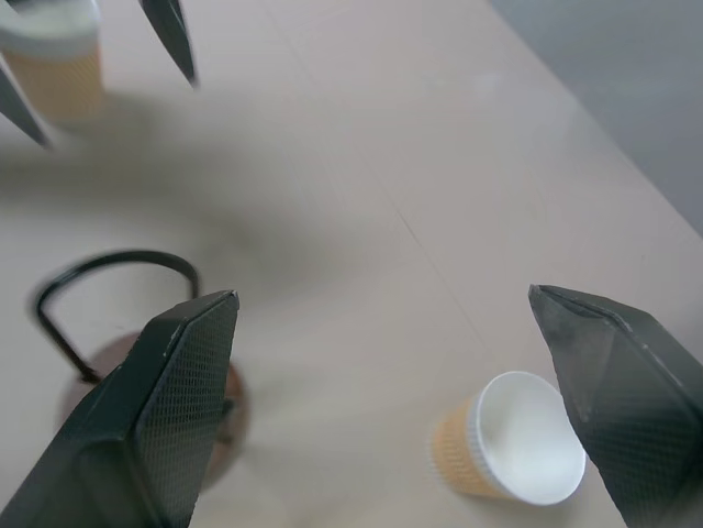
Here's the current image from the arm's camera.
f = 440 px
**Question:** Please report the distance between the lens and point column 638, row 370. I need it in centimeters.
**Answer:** Depth: 6.7 centimeters.

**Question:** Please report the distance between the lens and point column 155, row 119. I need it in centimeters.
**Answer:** Depth: 39.3 centimeters.

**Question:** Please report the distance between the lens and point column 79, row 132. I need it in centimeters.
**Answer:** Depth: 36.6 centimeters.

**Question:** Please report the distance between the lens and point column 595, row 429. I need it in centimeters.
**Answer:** Depth: 7.7 centimeters.

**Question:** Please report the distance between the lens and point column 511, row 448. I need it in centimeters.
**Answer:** Depth: 28.2 centimeters.

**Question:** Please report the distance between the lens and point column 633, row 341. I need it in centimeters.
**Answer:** Depth: 6.8 centimeters.

